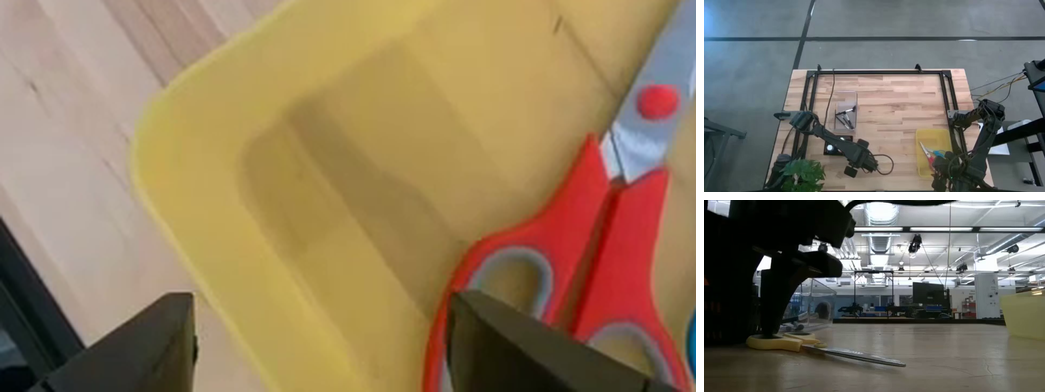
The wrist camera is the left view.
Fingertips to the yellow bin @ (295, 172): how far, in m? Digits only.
0.114
